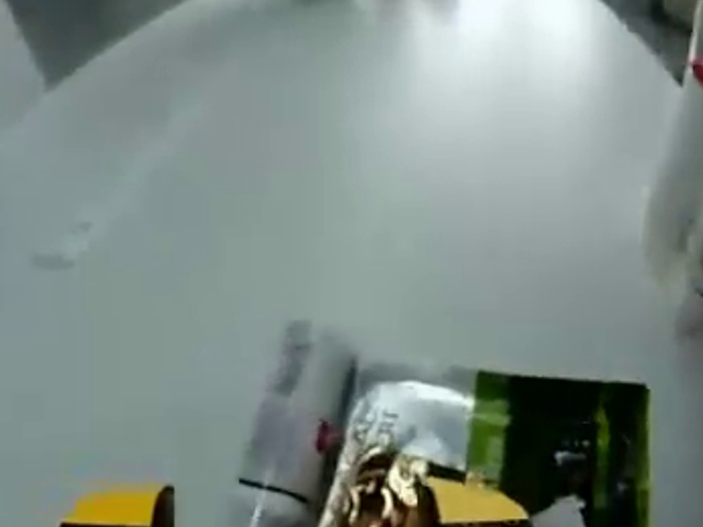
The depth at the gold sachet at (381,515) is 15.7cm.
The depth of point (588,489) is 15.0cm.
Of the two, the small tube at (290,414) and the white bench at (400,191), the one nearest the camera is the small tube.
From the gold sachet at (381,515) to point (588,489) it is 9.4cm.
The actual distance between the small tube at (290,414) and point (527,21) is close to 63.3cm.
The depth of the green packet at (574,453) is 16.3cm.
